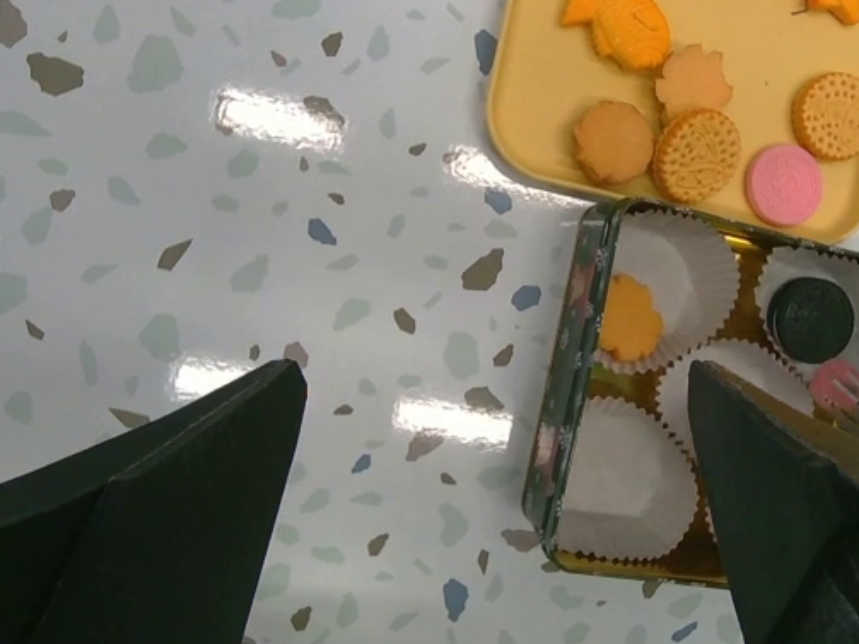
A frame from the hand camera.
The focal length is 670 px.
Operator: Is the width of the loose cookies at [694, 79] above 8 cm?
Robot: Nope
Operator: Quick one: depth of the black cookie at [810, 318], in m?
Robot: Maybe 0.354 m.
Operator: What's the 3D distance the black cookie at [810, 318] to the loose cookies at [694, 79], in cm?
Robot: Best guess: 14.0 cm.
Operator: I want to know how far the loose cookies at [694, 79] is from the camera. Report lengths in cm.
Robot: Maybe 33.6 cm.
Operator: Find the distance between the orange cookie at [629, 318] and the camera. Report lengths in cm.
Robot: 32.6 cm from the camera.
